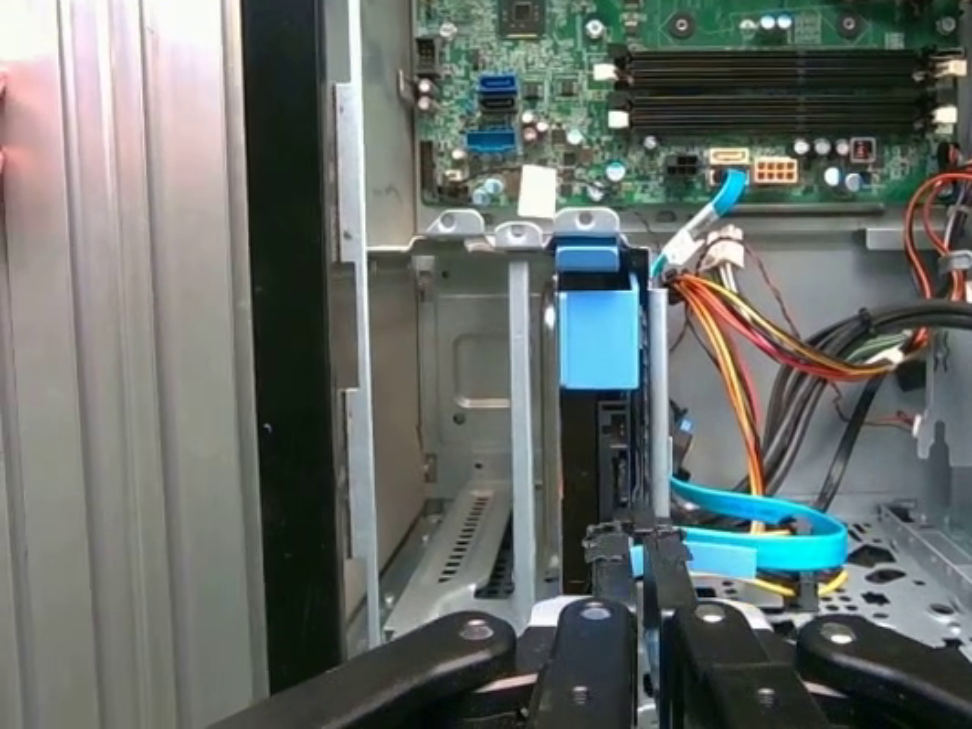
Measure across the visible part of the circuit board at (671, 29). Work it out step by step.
Real size ≈ 24.5 cm
Edge pixels: (415, 29), (956, 29)
Size in the image = 956 - 415 = 541 px
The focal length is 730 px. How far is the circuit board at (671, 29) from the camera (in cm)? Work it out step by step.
Depth = focal length * real size / size in the image = 730 * 24.5 / 541 = 33.1 cm
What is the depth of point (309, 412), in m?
0.18
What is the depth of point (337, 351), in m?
0.18
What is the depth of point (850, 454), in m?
0.35
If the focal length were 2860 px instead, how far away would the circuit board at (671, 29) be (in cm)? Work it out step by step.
Depth = focal length * real size / size in the image = 2860 * 24.5 / 541 = 129.5 cm
